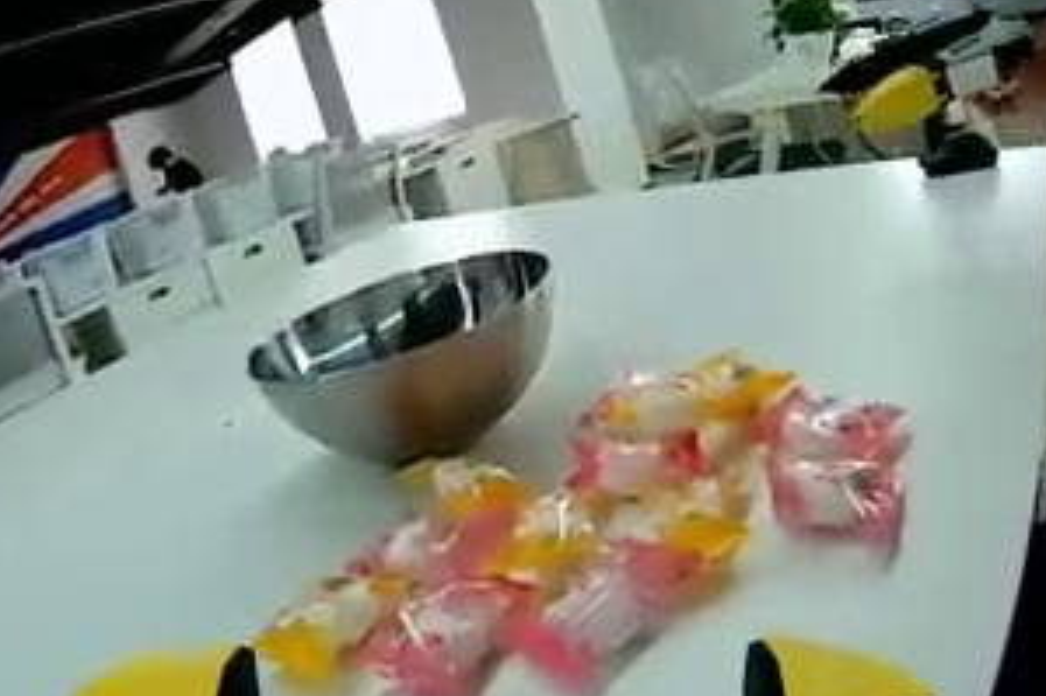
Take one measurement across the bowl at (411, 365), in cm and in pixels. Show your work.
True span ≈ 15.5 cm
Opposite edges: (275, 401), (546, 333)
Apparent span = √((546 − 275)² + (401 − 333)²) = 279 px
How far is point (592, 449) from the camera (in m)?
0.353
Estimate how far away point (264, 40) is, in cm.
558.1
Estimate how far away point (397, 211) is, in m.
3.136
